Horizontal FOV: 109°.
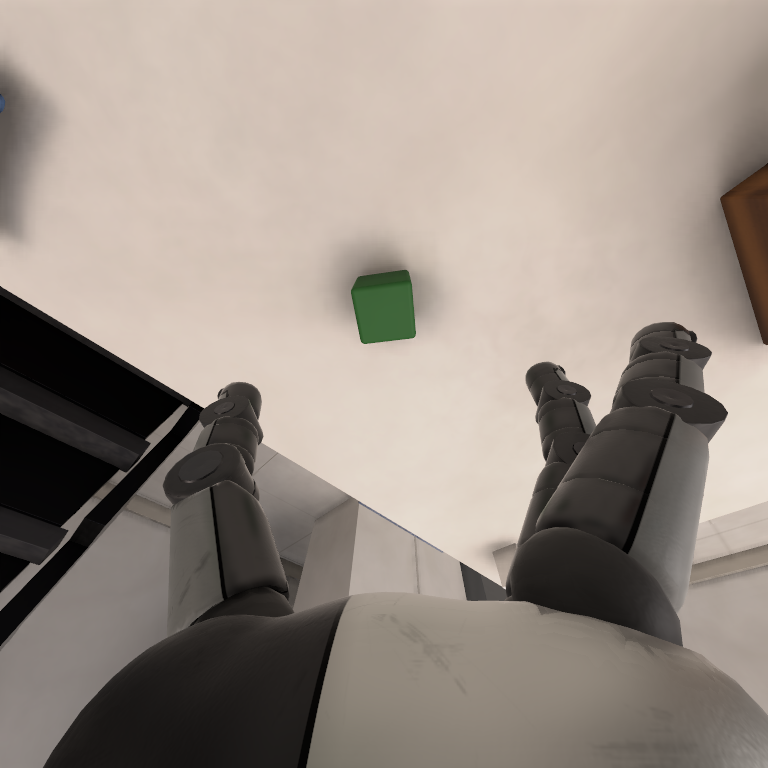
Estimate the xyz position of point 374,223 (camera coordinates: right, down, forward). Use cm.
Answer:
(-0.8, -13.9, 23.6)

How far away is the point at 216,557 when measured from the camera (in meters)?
0.061

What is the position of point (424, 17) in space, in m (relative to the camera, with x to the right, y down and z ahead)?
(0.026, -0.233, 0.174)

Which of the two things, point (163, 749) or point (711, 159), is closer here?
point (163, 749)

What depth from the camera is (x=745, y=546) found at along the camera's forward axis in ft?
6.049

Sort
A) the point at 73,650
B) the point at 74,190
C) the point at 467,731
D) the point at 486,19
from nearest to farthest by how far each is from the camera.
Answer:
1. the point at 467,731
2. the point at 486,19
3. the point at 74,190
4. the point at 73,650

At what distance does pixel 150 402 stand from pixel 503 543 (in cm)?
111.1

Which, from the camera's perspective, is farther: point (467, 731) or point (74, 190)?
point (74, 190)

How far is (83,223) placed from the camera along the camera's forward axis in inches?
9.54

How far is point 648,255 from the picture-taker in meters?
0.244

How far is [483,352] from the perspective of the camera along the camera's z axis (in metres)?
0.300

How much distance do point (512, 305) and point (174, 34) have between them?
0.320 meters

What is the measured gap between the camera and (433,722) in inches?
0.86

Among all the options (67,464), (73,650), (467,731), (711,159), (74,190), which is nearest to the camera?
(467,731)

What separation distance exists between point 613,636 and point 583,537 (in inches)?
0.48

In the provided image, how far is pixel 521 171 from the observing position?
21.5 cm

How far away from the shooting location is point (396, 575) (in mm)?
1447

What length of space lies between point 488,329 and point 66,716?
2.206 meters

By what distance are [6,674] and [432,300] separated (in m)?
2.175

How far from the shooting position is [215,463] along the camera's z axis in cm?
8.5

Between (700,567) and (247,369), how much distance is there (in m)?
3.219

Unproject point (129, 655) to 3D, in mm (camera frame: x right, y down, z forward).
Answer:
(-1251, 1334, 1344)
